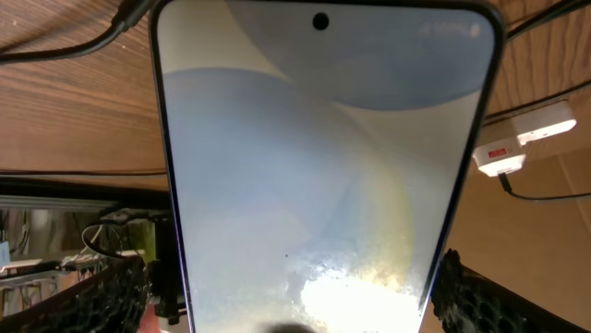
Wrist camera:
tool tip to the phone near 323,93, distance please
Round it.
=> 2 inches
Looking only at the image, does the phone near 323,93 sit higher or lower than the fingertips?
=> higher
